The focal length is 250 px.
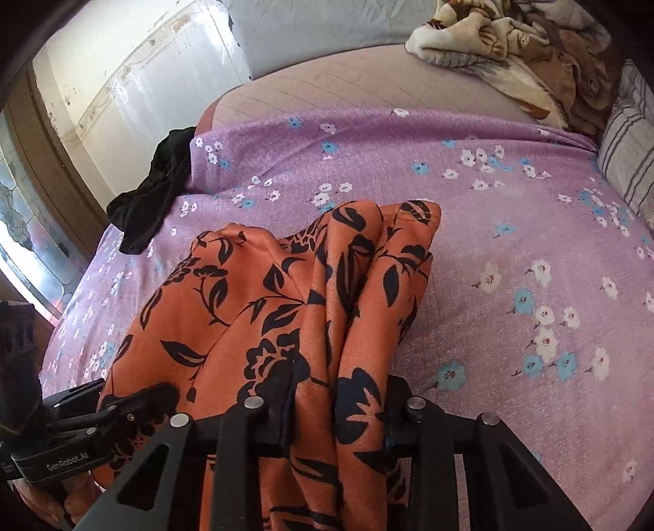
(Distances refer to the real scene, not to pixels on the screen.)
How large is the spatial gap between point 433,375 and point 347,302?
9.7 centimetres

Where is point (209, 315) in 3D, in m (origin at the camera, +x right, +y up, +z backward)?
(-0.085, -0.019, -0.158)

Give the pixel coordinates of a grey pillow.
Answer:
(319, 32)

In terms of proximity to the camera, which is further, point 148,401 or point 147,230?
point 147,230

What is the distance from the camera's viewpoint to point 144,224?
430 millimetres

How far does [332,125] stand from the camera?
33.7 centimetres

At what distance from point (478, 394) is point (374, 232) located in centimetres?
12.2

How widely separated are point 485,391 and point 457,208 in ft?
0.631

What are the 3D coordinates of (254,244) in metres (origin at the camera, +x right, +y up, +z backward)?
(-0.064, 0.036, -0.199)

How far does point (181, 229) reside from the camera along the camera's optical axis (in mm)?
385

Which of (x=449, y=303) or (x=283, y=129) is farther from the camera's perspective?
(x=283, y=129)

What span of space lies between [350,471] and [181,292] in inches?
6.44

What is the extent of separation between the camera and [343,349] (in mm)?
87

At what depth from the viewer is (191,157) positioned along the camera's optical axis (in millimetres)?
436

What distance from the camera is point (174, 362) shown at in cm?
13.7

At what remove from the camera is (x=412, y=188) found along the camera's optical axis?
0.280m

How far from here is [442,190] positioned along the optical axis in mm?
266

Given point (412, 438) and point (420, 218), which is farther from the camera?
point (420, 218)
